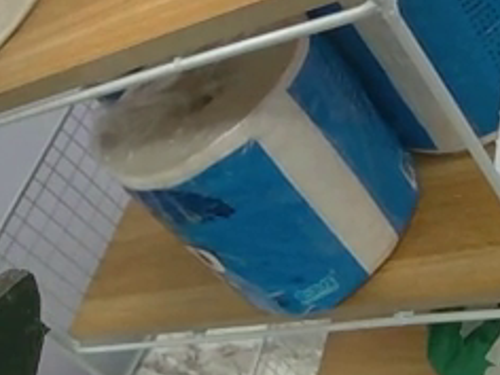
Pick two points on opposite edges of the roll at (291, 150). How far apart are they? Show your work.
Actual size ≈ 9.5 cm
Edge pixels: (182, 238), (362, 94)
Size in the image = sqrt((362 - 182)^2 + (238 - 94)^2) = 231 px
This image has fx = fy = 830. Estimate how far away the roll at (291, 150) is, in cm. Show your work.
Distance = focal length * actual size / size in the image = 830 * 9.5 / 231 = 34.1 cm
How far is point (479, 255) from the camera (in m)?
0.344
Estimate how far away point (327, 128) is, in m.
0.327
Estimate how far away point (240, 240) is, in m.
0.330
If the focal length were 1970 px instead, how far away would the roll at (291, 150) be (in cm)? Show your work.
Distance = focal length * actual size / size in the image = 1970 * 9.5 / 231 = 81.0 cm
